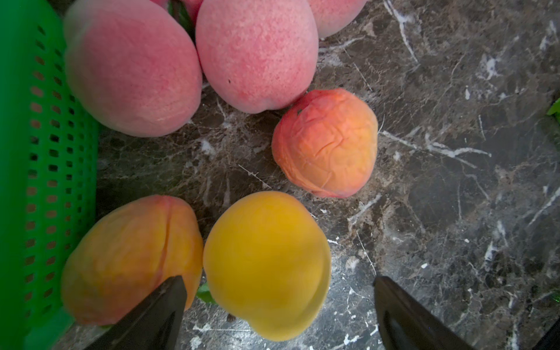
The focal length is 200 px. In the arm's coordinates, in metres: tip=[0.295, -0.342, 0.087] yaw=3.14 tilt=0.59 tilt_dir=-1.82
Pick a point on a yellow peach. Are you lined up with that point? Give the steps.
Yellow peach: pixel (267, 242)
Going straight down, the gripper lands at: (277, 282)
Error right in the picture ≈ -0.004 m
Error up in the picture ≈ 0.019 m
Picture right, in the arm's axes = (cos(yaw), sin(yaw)) = (cos(3.14), sin(3.14)) = (-1.000, 0.002)
Picture up, in the arm's axes = (-sin(yaw), cos(yaw)) = (-0.002, -1.000)
Move = error right · picture right + error up · picture up = -0.004 · (-1.000, 0.002) + 0.019 · (-0.002, -1.000) = (0.004, -0.019) m
Target = tip + move = (0.295, -0.342) + (0.004, -0.019) = (0.299, -0.361) m
Distance to move = √(0.004² + (-0.019)²) = 0.019 m
Lined up (within 0.02 m)? 0.019 < 0.02, so yes
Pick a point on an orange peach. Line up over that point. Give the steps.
Orange peach: pixel (130, 257)
Going straight down, the gripper lands at: (277, 282)
Error right in the picture ≈ -0.073 m
Error up in the picture ≈ 0.013 m
Picture right, in the arm's axes = (cos(yaw), sin(yaw)) = (cos(3.14), sin(3.14)) = (-1.000, 0.002)
Picture up, in the arm's axes = (-sin(yaw), cos(yaw)) = (-0.002, -1.000)
Move = error right · picture right + error up · picture up = -0.073 · (-1.000, 0.002) + 0.013 · (-0.002, -1.000) = (0.073, -0.013) m
Target = tip + move = (0.295, -0.342) + (0.073, -0.013) = (0.368, -0.355) m
Distance to move = √(0.073² + (-0.013)²) = 0.074 m
Lined up before moving (within 0.02 m)? 0.074 ≥ 0.02, so no
